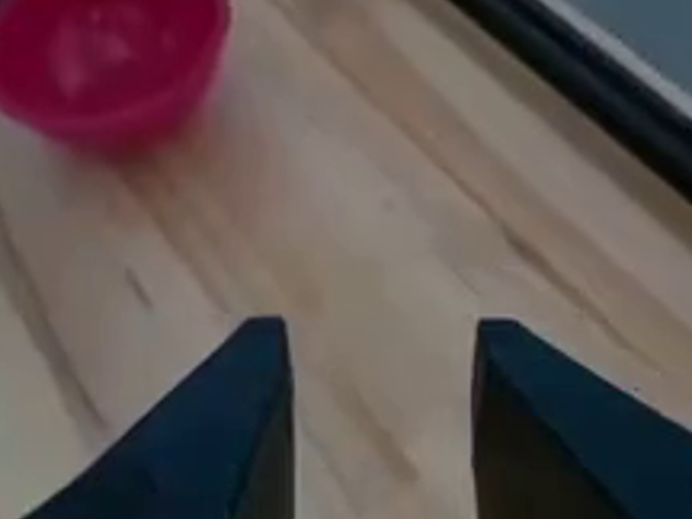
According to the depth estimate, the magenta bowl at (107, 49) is forty-nine centimetres from the camera.
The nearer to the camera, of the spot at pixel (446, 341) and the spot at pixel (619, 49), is the spot at pixel (446, 341).
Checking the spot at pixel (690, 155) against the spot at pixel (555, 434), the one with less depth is the spot at pixel (555, 434).
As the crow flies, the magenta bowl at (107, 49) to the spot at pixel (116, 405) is eighteen centimetres.
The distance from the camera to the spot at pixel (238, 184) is forty-six centimetres.
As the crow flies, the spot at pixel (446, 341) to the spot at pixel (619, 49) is seventeen centimetres.
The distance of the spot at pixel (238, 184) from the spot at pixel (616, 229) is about sixteen centimetres.
